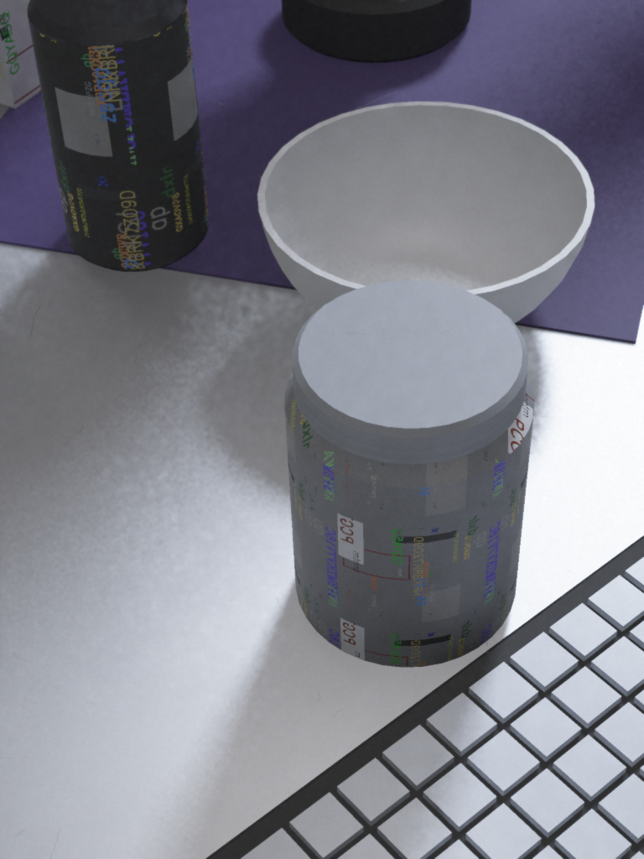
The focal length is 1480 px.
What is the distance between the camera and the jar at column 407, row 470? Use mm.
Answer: About 444 millimetres from the camera.
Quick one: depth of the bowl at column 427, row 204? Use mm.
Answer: It's 678 millimetres away.
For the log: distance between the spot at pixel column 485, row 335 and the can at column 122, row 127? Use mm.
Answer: 225 millimetres or so.
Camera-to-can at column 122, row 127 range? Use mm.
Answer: Maybe 616 millimetres.
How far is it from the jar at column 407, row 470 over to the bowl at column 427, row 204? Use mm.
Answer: Best guess: 262 millimetres.
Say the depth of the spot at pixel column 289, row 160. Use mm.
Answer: About 644 millimetres.
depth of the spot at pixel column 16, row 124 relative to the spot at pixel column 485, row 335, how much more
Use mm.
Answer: Something like 302 millimetres.
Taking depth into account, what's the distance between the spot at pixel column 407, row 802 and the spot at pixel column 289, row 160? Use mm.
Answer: I get 300 millimetres.
